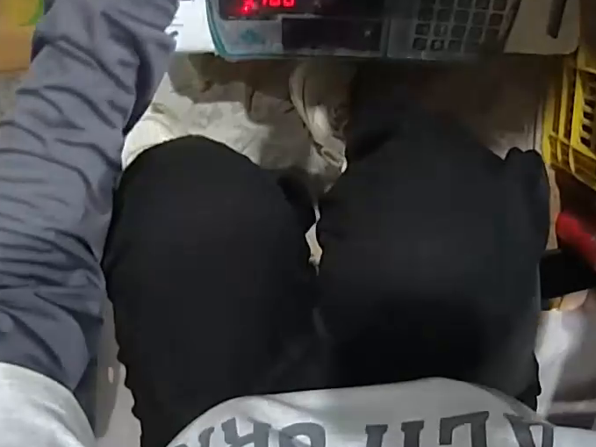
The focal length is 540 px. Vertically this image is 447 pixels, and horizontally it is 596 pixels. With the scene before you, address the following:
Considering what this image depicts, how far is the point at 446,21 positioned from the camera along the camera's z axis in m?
0.467

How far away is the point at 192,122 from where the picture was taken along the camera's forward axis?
65.4 centimetres

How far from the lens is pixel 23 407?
8.62 inches

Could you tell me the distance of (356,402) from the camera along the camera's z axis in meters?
0.270
